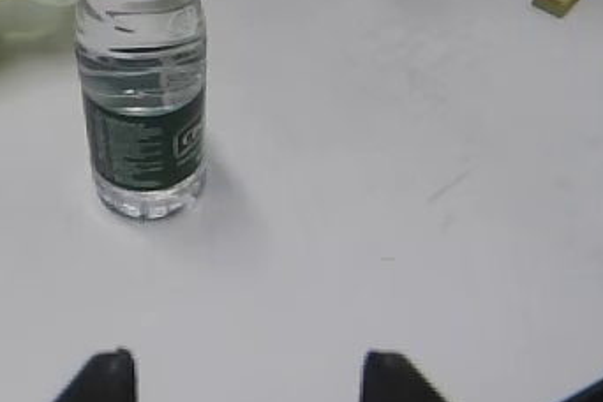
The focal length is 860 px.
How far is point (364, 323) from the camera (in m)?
0.408
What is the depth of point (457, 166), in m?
0.474
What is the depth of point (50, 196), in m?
0.451
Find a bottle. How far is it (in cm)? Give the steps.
Position in the image: (141, 27)
Edge pixels: (76, 44), (205, 44)
Size in the image = 205 − 76 = 129 px
True size ≈ 5.5 cm
Distance from the camera = focal length × true size / size in the image = 860 × 5.5 / 129 = 36.7 cm
